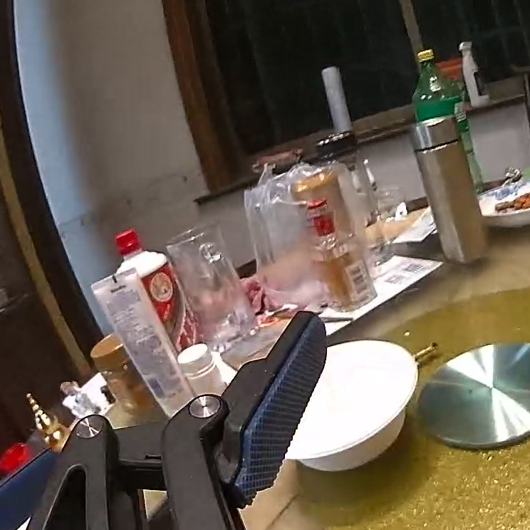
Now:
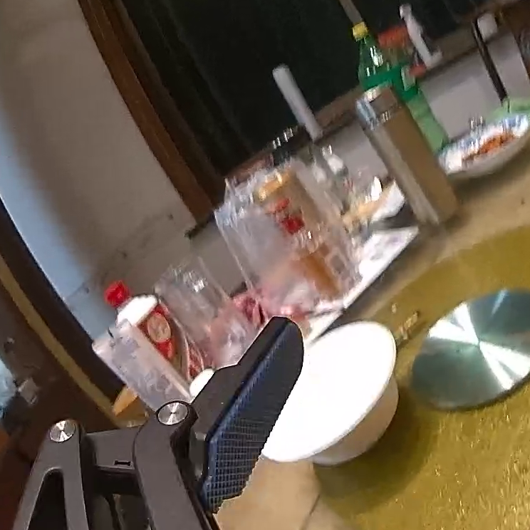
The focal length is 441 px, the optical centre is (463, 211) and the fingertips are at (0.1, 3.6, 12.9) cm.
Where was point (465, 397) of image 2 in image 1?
[470, 437]
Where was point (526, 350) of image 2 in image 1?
out of view
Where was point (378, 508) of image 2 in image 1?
[362, 524]
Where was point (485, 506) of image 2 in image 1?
out of view
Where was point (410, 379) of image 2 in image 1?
[416, 407]
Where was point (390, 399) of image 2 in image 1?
[398, 423]
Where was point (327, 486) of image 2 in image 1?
[308, 490]
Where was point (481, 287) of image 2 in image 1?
[499, 334]
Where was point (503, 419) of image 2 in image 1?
[506, 465]
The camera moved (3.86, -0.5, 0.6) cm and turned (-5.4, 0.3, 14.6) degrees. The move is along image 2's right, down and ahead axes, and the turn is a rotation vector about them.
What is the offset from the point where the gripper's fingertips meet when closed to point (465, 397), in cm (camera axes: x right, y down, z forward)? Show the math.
Same point in image 1: (470, 437)
Lens distortion: too large to triangulate
Depth ≈ 27.9 cm
Right of the camera ≈ 0.2 cm
Down from the camera ≈ 12.6 cm
Offset = (right, down, depth) − fingertips = (0.2, 12.6, 27.9) − (0.1, 3.6, 12.9) = (0.1, 9.0, 15.0) cm
Would closing now pinch that exact spot? no
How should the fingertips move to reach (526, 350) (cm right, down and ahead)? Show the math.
Same point in image 1: out of view, so can't triangulate
Depth ≈ 29.0 cm
Right of the camera ≈ 4.4 cm
Down from the camera ≈ 9.6 cm
Offset = (right, down, depth) − fingertips = (4.4, 9.6, 29.0) − (0.1, 3.6, 12.9) = (4.3, 6.0, 16.1) cm
Would closing now pinch that exact spot? no
